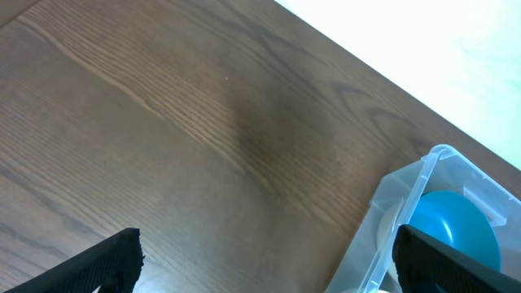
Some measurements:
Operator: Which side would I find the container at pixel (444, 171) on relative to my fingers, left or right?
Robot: For the container at pixel (444, 171), it's right.
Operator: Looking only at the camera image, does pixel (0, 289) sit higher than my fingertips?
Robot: No.
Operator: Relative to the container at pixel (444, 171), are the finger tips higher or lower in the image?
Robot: In the image, the finger tips appear lower than the container at pixel (444, 171).
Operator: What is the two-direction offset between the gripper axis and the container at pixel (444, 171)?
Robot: The gripper should go 28.3 cm right and 14.1 cm down.
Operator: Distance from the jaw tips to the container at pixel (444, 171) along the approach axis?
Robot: 27.9 cm ahead.
